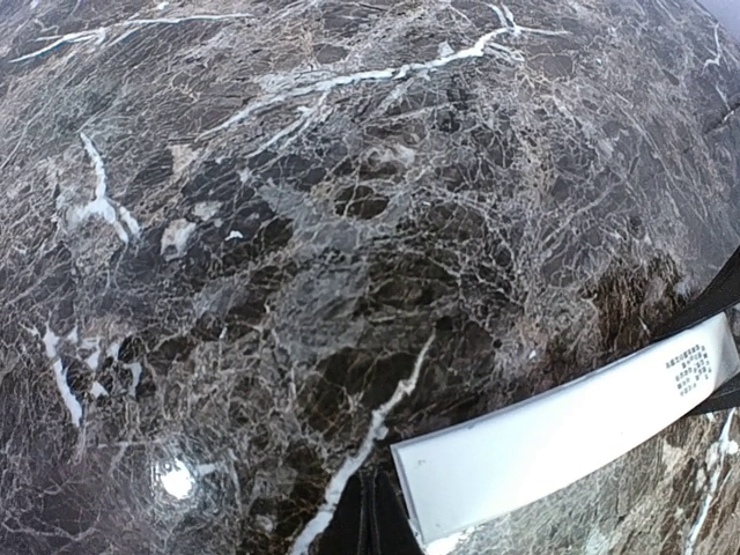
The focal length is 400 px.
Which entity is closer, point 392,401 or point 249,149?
point 392,401

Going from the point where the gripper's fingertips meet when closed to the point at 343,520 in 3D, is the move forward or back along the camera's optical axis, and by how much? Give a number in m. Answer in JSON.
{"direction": "back", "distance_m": 0.023}

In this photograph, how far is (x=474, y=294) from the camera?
0.138 m

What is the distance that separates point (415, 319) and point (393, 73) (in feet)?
0.377

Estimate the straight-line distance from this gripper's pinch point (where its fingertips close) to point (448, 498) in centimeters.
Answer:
2.1

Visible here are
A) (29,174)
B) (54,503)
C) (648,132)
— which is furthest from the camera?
(648,132)

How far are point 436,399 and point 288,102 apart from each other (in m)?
0.133

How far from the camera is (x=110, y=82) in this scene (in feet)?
0.514

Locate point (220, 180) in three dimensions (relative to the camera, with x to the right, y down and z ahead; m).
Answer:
(-0.054, -0.038, 0.144)

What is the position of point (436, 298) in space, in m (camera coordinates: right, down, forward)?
(0.027, 0.007, 0.137)

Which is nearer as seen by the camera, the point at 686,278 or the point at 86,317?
the point at 86,317

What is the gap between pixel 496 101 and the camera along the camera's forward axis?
0.553 feet

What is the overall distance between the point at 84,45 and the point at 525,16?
0.269 meters

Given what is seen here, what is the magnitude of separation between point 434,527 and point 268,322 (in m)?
0.082

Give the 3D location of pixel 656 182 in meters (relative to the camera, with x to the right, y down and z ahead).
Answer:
(0.157, -0.051, 0.166)

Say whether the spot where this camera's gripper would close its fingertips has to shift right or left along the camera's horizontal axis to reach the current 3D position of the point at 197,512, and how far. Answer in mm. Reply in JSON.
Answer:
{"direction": "left", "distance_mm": 56}

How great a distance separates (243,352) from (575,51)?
24.5 cm

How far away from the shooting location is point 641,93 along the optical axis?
0.618ft

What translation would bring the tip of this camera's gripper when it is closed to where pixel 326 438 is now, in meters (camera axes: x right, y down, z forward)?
(-0.013, -0.003, 0.028)

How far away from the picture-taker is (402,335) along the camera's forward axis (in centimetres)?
13.2

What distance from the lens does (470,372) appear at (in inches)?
5.12

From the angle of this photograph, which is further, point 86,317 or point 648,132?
point 648,132

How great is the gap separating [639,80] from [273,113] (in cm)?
23.2

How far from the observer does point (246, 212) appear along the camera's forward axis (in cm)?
14.1

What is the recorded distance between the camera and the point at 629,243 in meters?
0.152

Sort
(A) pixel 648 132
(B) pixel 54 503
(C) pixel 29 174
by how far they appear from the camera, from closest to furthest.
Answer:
(B) pixel 54 503 → (C) pixel 29 174 → (A) pixel 648 132

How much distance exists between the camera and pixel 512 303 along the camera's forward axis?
0.139 m
